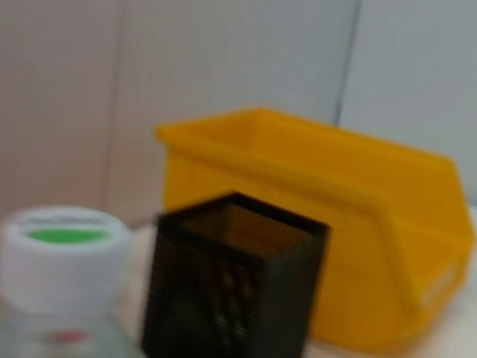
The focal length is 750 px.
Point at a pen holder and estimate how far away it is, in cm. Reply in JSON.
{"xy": [236, 259], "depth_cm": 37.9}
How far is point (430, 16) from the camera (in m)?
0.886
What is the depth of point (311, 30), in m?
0.841
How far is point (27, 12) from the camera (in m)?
0.499
